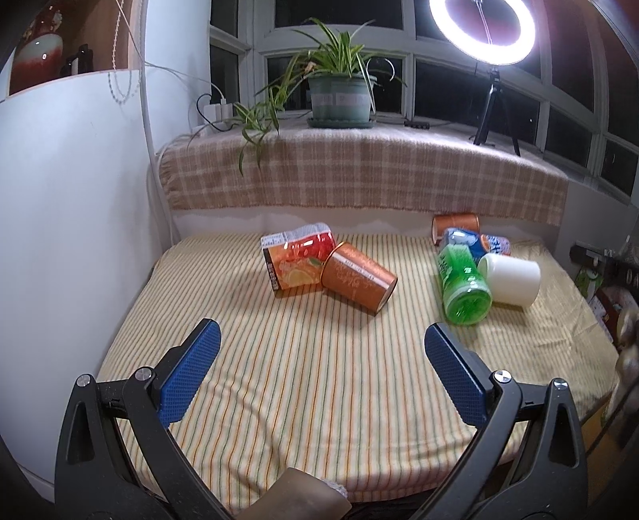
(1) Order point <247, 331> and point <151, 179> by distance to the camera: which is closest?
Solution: Point <247, 331>
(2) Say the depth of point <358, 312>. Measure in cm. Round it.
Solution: ~31cm
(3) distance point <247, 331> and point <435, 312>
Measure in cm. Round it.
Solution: ~25cm
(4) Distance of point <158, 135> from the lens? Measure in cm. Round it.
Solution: ~40cm
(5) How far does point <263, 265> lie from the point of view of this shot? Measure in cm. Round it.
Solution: ~39cm
